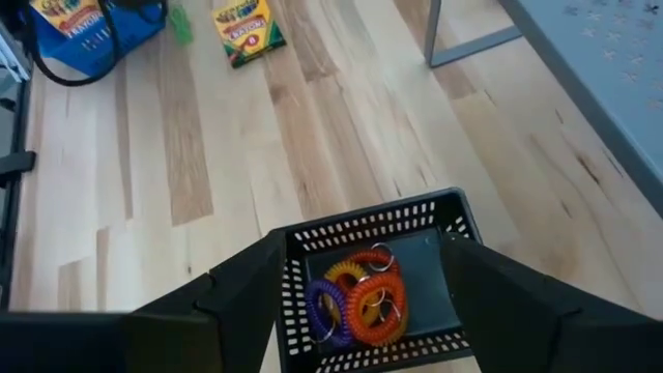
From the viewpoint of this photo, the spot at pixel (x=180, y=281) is 32.3 cm away.
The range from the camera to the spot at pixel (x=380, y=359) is 23.5 cm.
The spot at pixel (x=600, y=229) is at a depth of 27.7 cm.
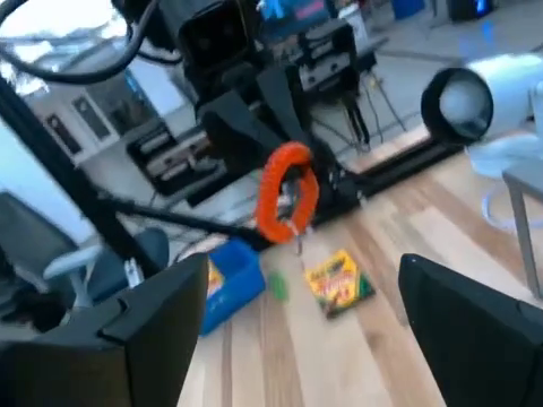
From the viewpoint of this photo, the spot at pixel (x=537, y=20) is 332.7 cm away.
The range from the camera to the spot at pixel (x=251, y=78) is 25.8 cm.
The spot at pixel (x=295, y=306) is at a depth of 52.5 cm.
